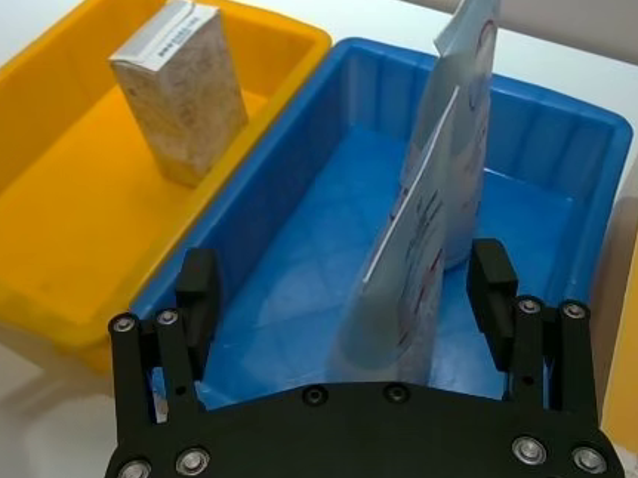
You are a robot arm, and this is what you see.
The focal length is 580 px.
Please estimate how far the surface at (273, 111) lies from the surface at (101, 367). 162 mm
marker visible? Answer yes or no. no
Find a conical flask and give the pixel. not in frame
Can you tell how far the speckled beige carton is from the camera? 305 mm
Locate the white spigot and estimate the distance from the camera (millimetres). no white spigot in view
